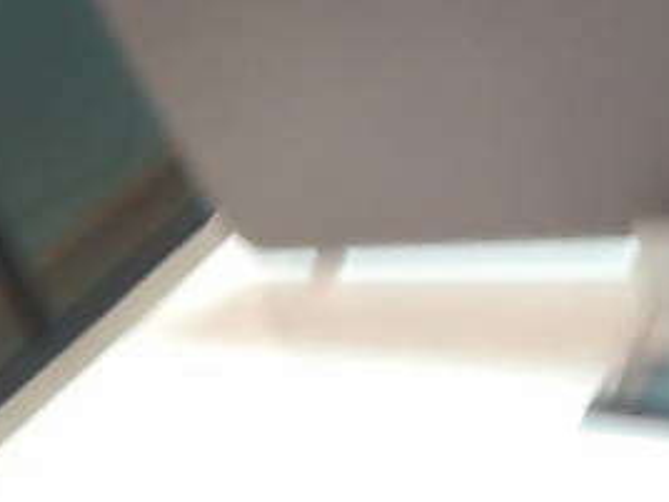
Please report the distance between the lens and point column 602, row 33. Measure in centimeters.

63.4

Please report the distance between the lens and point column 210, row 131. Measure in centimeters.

92.5

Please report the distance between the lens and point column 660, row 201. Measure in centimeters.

68.5

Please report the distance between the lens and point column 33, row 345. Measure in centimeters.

322.2

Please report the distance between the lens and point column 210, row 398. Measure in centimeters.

87.9

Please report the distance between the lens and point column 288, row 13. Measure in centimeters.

77.7

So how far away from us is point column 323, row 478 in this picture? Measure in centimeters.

71.6

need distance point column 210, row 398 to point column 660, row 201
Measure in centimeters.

37.1

